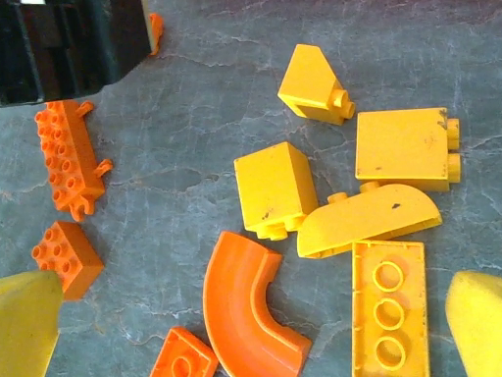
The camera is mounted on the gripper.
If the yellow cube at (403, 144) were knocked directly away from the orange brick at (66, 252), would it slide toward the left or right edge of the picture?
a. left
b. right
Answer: b
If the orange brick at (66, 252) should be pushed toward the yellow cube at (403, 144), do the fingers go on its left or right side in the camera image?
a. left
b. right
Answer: a
